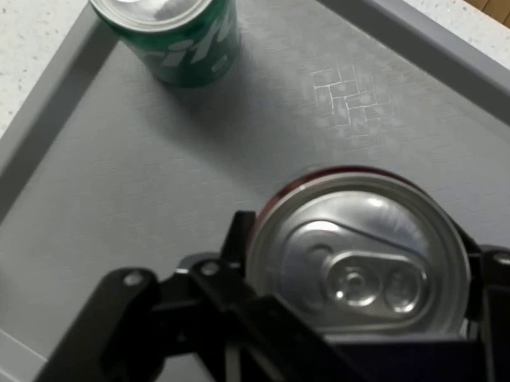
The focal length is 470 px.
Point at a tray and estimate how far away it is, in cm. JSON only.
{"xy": [129, 163], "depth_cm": 27.6}
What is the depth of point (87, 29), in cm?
25.6
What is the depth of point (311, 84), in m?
0.276
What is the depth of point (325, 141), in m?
0.277
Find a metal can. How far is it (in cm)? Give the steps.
Position in the image: (357, 254)
Endpoints: (247, 252), (465, 252)
Span in the image = 465 - 247 = 218 px
True span: about 5.9 cm
Distance from the camera = focal length * true span / span in the image = 470 * 5.9 / 218 = 12.7 cm
